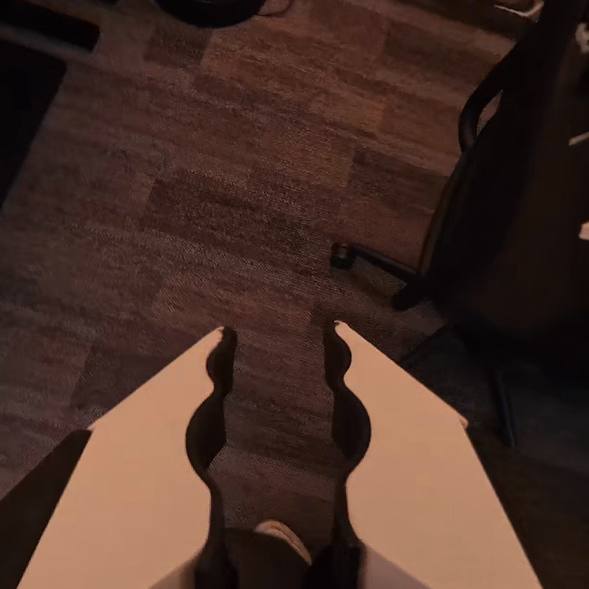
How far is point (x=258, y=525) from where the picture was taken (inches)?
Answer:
43.4 inches
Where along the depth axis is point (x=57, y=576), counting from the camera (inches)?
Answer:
2.4 inches
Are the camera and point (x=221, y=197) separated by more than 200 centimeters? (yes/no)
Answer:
no
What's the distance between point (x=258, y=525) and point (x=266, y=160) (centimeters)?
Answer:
98.9 centimeters
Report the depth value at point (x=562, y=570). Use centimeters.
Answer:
6.4 centimeters
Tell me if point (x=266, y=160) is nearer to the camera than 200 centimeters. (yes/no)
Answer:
yes
